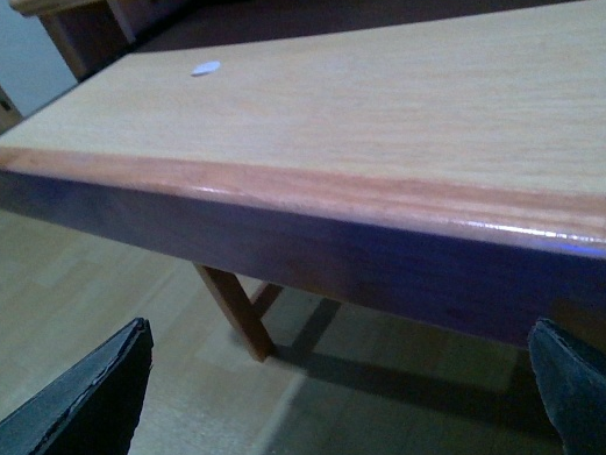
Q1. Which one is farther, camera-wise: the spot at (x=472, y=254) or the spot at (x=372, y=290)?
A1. spot at (x=372, y=290)

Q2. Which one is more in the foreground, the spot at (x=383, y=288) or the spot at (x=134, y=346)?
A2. spot at (x=134, y=346)

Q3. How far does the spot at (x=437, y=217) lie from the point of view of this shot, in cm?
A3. 12.5

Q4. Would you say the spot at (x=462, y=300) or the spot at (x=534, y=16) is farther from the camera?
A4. spot at (x=534, y=16)

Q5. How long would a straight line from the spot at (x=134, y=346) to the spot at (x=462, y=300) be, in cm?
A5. 9.1

